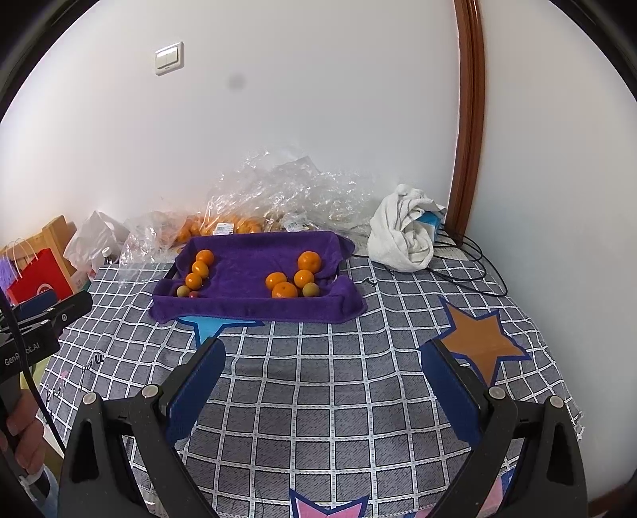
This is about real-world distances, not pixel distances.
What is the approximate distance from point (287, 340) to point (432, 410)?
0.710 feet

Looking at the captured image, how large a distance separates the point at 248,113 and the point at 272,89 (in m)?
0.087

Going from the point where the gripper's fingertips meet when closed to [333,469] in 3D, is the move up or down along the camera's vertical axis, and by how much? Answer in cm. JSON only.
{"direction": "down", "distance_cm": 16.9}

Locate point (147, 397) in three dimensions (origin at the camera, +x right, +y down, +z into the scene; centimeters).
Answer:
(-5.9, 4.2, 5.8)

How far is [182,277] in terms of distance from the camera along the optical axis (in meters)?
0.434

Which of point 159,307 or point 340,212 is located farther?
point 340,212

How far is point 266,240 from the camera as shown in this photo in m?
0.517

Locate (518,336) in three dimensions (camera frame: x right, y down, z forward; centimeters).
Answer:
(33.2, 11.2, 30.6)

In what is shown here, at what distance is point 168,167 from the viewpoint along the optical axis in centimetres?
55.5

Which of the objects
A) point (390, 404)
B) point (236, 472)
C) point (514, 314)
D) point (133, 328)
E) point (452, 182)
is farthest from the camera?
point (452, 182)

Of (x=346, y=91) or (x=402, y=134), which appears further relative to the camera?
(x=402, y=134)

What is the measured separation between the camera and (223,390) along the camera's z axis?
26.8cm

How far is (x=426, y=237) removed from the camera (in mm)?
480

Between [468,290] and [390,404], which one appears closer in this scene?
[390,404]

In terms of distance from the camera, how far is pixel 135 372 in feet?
0.861

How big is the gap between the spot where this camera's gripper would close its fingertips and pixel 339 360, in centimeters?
19.9

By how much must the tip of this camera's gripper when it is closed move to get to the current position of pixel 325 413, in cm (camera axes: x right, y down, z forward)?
(0.1, 12.5, 11.5)

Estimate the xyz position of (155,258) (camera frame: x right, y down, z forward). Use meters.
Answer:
(-0.397, -0.029, 0.484)

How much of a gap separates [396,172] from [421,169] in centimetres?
7.4

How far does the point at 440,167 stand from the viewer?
0.603 meters

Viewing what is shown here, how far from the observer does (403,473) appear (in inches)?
7.10

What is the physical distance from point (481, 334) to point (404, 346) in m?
0.139

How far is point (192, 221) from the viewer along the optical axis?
0.597m

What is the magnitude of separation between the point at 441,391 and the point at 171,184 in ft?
2.498

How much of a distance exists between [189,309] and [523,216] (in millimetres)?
682

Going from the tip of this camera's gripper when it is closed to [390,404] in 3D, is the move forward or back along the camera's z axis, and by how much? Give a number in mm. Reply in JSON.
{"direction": "forward", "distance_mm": 117}

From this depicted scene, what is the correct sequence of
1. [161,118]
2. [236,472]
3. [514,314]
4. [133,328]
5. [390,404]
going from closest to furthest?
[236,472] < [390,404] < [133,328] < [514,314] < [161,118]
